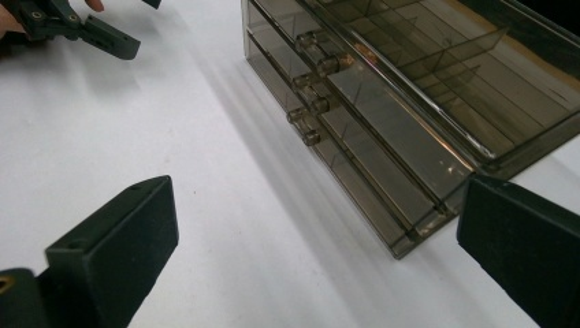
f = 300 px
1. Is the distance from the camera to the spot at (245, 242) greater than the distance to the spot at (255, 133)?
no
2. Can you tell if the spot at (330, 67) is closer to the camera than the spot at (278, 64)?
yes
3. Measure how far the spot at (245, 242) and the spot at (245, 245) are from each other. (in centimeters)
approx. 0.2 cm
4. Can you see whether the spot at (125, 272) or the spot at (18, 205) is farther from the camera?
the spot at (18, 205)
